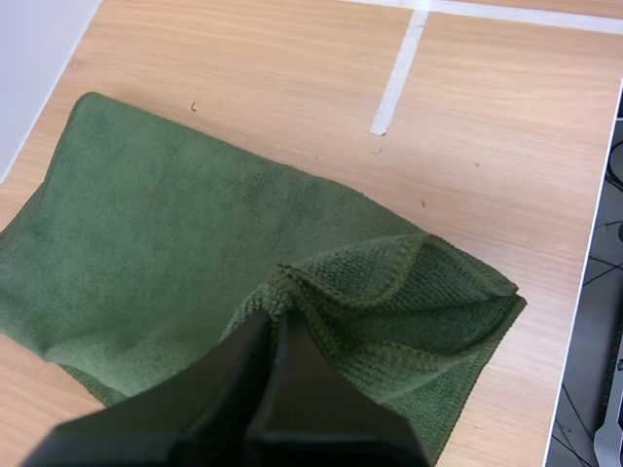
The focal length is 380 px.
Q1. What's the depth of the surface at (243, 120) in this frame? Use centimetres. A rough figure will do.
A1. The surface at (243, 120) sits about 30 cm away.

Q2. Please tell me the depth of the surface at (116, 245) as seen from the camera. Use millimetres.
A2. I'd estimate 284 mm.

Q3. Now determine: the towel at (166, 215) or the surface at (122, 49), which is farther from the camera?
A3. The farther one is the surface at (122, 49).

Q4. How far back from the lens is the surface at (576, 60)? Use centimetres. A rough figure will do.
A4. About 26 cm from the camera.

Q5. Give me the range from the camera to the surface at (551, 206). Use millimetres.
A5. Estimated at 237 mm.

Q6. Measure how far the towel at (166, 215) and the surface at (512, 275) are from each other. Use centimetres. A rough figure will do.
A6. Best guess: 24 cm.

